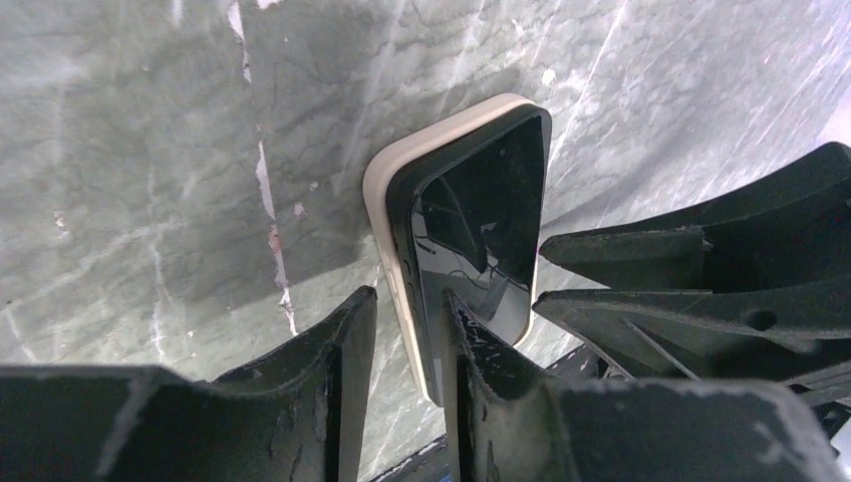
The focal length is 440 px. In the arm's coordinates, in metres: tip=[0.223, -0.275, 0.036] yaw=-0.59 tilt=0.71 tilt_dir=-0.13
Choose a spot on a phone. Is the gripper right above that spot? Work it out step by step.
Phone: pixel (453, 181)
Spot straight below the gripper: (396, 285)
Offset right in the image ≈ 0.020 m
Offset up in the image ≈ 0.037 m
Image right, in the arm's axes = (cos(yaw), sin(yaw)) = (cos(-0.59), sin(-0.59)) = (0.831, -0.556)
Image up, in the arm's axes = (-sin(yaw), cos(yaw)) = (0.556, 0.831)
Move = offset right · image right + offset up · image up = 0.020 · (0.831, -0.556) + 0.037 · (0.556, 0.831) = (0.037, 0.020) m
Goal = tip + move = (0.223, -0.275) + (0.037, 0.020) = (0.260, -0.255) m
Length of the move = √(0.037² + 0.020²) = 0.042 m
Lined up (within 0.02 m)? 0.042 ≥ 0.02, so no
